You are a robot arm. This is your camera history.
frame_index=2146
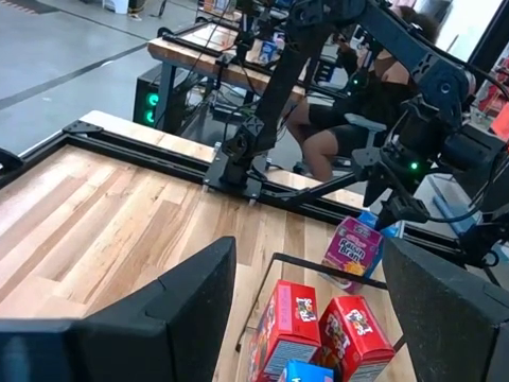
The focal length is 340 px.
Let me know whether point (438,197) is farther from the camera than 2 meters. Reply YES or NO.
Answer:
YES
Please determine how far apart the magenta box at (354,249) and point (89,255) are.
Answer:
Looks like 0.4 meters.
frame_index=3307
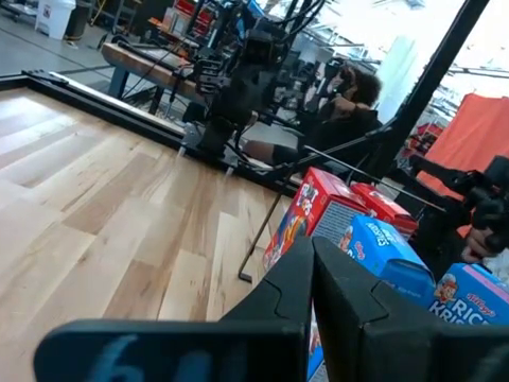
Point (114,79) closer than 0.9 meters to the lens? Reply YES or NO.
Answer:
NO
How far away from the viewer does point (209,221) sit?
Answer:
Roughly 0.5 meters from the viewpoint.
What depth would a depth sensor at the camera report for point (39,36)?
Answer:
4.7 meters or so.
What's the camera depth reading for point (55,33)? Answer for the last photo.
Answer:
Depth: 4.9 meters.
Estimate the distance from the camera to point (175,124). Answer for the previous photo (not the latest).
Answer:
About 2.2 meters from the camera.
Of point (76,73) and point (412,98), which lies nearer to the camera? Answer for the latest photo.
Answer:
I'd say point (412,98).
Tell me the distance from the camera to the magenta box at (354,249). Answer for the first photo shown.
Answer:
The depth is 0.6 meters.
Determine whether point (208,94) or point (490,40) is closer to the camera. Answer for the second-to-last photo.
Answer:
Point (490,40), it seems.
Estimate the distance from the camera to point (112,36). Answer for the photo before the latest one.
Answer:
Estimated at 4.5 meters.
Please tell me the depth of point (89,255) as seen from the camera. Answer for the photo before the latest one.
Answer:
Depth: 0.5 meters.
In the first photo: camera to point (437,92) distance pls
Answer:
Maybe 0.5 meters.
